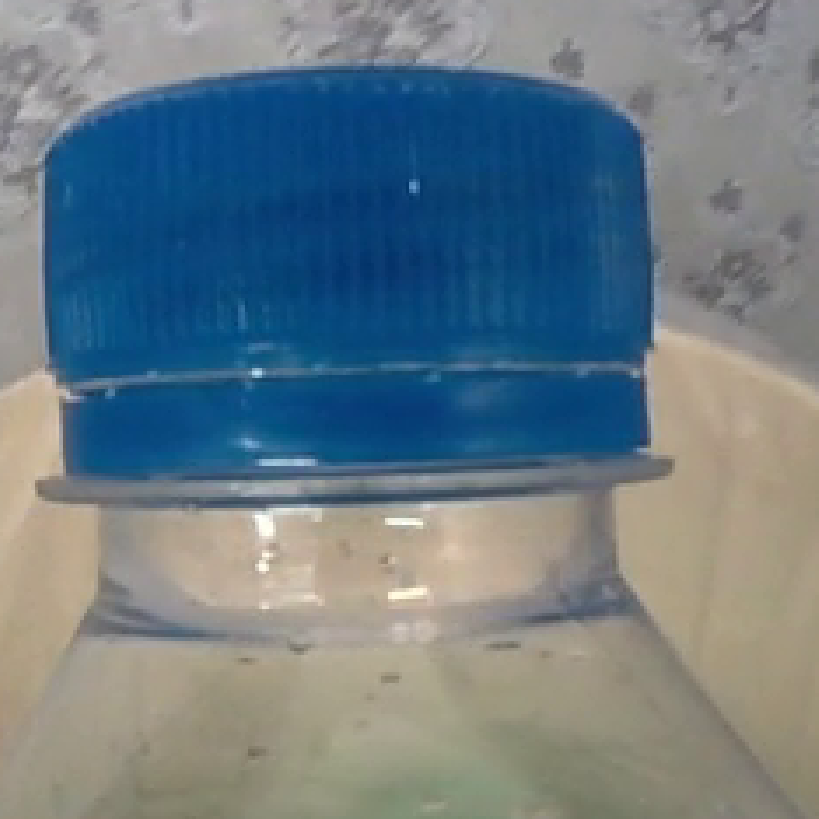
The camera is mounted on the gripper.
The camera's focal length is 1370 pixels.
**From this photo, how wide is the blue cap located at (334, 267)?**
Approximately 0.9 inches

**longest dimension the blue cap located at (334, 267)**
Approximately 1.5 inches

